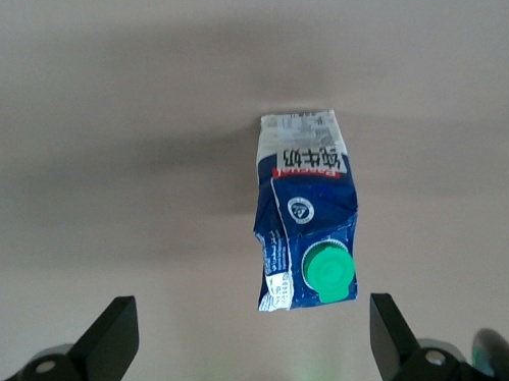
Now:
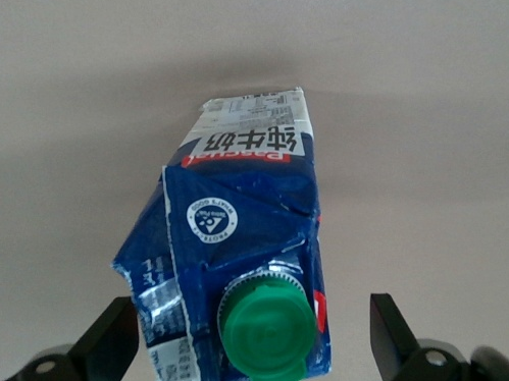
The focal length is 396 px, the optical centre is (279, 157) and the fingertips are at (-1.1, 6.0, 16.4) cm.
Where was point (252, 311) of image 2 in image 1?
[322, 260]
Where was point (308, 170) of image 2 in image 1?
[351, 182]
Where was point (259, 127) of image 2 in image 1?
[312, 146]
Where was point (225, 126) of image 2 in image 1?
[286, 142]
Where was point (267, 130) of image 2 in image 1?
[319, 151]
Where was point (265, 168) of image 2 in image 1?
[326, 181]
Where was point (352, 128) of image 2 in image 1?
[368, 140]
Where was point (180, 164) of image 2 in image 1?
[272, 175]
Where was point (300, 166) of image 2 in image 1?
[346, 180]
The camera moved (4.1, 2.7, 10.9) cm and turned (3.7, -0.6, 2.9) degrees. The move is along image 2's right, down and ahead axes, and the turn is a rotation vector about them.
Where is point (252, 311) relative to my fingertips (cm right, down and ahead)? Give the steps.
Same point in image 1: (322, 260)
Lens distortion: small
With the camera's turn undone = (322, 260) rotated by (-3.7, 0.6, -2.9) degrees = (333, 285)
Shift in x = 333 − 252 = 81 px
Pixels from centre = 333 − 279 = 54 px
Depth = (focal length × move right − pixels from centre × move ahead) ÷ shift = (396 × 4.1 − 54 × 10.9) ÷ 81 = (1623.6 − 588.6) ÷ 81 = 1035 ÷ 81 = 12.8 cm
Right of the camera = (x − centre x) × depth ÷ focal length = (252 − 279) × 12.8 ÷ 396 = -0.9 cm
Down from the camera = (y − centre y) × depth ÷ focal length = (311 − 157) × 12.8 ÷ 396 = 5.0 cm
From the fingertips = (right, down, depth) − fingertips = (-0.9, 5.0, 12.8) − (-1.1, 6.0, 16.4) = (0.2, -1.0, -3.6) cm
Would closing now pinch that exact spot? maybe
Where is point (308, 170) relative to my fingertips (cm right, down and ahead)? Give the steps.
Same point in image 1: (351, 182)
Lens distortion: small
With the camera's turn undone = (351, 182) rotated by (-3.7, 0.6, -2.9) degrees = (358, 204)
Shift in x = 358 − 308 = 50 px
Pixels from centre = 358 − 279 = 79 px
Depth = (focal length × move right − pixels from centre × move ahead) ÷ shift = (396 × 4.1 − 79 × 10.9) ÷ 50 = (1623.6 − 861.1) ÷ 50 = 762.5 ÷ 50 = 15.2 cm
Right of the camera = (x − centre x) × depth ÷ focal length = (308 − 279) × 15.2 ÷ 396 = 1.1 cm
Down from the camera = (y − centre y) × depth ÷ focal length = (170 − 157) × 15.2 ÷ 396 = 0.5 cm
From the fingertips = (right, down, depth) − fingertips = (1.1, 0.5, 15.2) − (-1.1, 6.0, 16.4) = (2.2, -5.5, -1.2) cm
Would closing now pinch that exact spot? no
